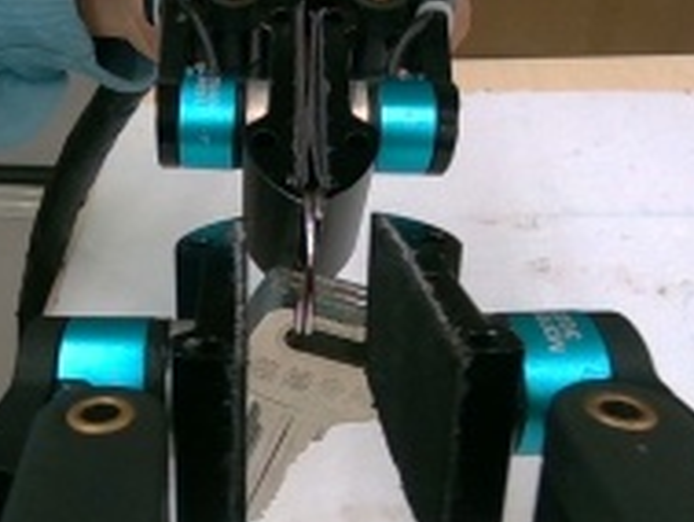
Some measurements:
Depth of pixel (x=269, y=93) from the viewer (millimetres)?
roughly 124 millimeters
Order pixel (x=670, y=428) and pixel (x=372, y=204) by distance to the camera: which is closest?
pixel (x=670, y=428)
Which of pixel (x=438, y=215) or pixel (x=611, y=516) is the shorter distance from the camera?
pixel (x=611, y=516)
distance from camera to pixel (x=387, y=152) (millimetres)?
roughly 133 millimeters
